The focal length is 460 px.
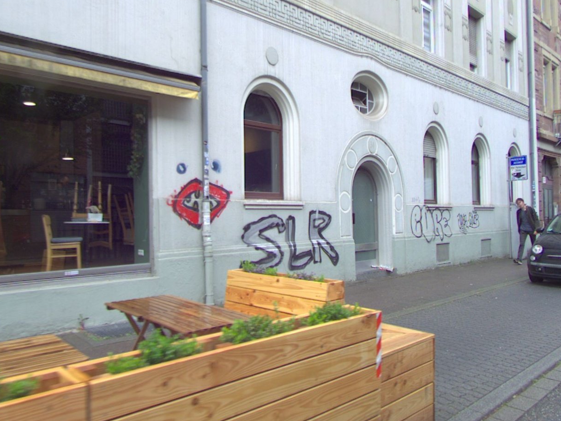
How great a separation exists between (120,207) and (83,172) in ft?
10.9

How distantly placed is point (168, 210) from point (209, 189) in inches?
28.3

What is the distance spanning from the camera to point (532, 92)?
1797 centimetres

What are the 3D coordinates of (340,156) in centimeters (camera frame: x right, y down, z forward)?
(120, -105, 950)

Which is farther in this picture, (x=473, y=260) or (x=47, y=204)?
(x=473, y=260)

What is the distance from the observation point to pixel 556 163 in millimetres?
20216

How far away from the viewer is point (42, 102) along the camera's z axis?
10.0 m

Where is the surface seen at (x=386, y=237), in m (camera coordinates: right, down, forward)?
(2.41, 0.60, 10.97)

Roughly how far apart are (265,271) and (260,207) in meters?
1.04

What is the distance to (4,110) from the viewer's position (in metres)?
9.29

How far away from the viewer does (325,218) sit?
9.05 m

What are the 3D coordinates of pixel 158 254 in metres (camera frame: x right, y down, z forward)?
(-1.72, 0.60, 6.31)

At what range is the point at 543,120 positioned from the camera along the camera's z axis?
18.4 meters

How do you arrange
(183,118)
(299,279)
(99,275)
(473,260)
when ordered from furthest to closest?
(473,260) → (299,279) → (183,118) → (99,275)

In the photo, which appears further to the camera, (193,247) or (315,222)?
(315,222)

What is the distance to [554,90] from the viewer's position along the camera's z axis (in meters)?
20.4

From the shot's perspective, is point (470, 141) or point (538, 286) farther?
point (470, 141)

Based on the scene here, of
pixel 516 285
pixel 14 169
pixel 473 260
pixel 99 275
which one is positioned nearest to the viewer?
pixel 99 275

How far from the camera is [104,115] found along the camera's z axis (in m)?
10.6

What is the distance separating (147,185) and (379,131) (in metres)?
5.97

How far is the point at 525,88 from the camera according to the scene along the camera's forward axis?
17.6 m

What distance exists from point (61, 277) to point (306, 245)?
4.47 m

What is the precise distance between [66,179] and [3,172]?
69.0 inches
